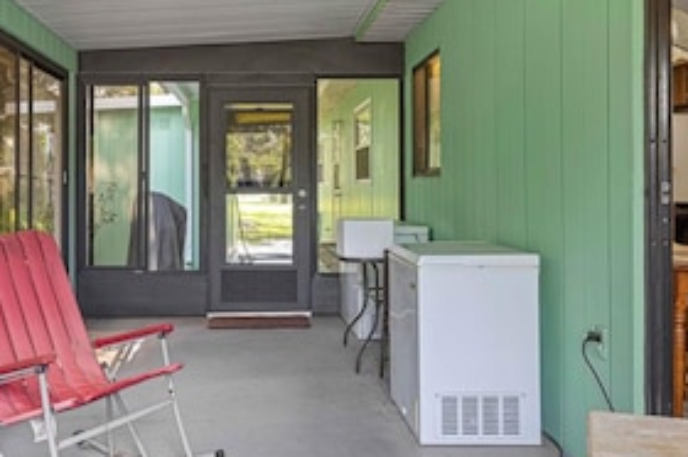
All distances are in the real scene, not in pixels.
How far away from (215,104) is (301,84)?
840 mm

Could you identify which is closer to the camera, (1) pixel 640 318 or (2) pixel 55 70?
(1) pixel 640 318

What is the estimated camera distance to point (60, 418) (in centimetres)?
383

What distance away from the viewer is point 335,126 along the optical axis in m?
7.78

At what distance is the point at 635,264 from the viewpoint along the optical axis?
294 cm

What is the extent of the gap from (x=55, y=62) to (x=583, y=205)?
4547 mm

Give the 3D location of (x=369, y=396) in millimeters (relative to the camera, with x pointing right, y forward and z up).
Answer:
(123, 4470, -977)

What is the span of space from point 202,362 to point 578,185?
9.69 ft

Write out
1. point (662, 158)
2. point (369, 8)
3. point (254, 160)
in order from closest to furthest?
point (662, 158)
point (369, 8)
point (254, 160)

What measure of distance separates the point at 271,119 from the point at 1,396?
15.2 ft

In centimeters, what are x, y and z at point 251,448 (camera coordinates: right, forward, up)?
(-45, 350, -102)

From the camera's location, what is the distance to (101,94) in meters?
6.80

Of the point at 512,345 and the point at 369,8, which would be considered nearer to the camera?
the point at 512,345

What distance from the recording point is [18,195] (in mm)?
5186

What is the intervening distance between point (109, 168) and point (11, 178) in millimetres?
1860

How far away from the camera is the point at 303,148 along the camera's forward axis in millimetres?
6995

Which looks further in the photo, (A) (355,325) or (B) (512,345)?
(A) (355,325)

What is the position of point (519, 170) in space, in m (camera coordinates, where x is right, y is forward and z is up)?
(0.91, 4.09, 0.32)

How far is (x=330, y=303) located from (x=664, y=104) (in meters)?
4.61

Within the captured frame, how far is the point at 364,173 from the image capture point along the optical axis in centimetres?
827

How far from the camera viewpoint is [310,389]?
4592 mm

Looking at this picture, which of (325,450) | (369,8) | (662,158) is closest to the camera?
(662,158)

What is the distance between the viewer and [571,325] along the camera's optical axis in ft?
11.6
